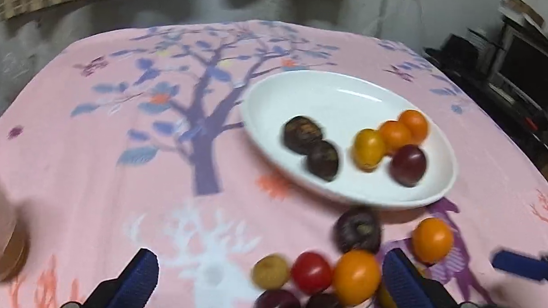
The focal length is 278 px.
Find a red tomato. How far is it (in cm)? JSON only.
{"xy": [310, 271], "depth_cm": 17.4}
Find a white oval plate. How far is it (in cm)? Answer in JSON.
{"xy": [346, 95], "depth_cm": 38.2}
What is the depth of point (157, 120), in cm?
30.2
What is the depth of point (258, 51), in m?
0.481
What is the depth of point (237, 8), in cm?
93.0
